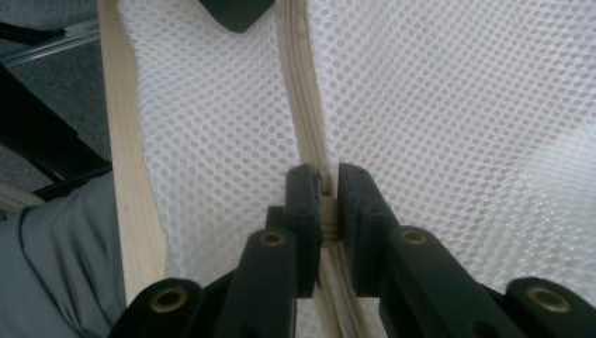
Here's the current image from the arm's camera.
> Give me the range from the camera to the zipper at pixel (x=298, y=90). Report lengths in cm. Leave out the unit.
11.0
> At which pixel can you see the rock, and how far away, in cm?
No rock in view
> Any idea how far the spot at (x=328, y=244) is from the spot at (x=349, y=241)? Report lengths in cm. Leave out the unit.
1.3
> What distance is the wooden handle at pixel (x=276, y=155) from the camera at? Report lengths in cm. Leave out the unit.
Wooden handle not visible
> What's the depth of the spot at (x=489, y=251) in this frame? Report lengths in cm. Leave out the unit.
10.3
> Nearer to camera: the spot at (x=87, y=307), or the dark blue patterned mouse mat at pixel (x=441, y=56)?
Dark blue patterned mouse mat not visible
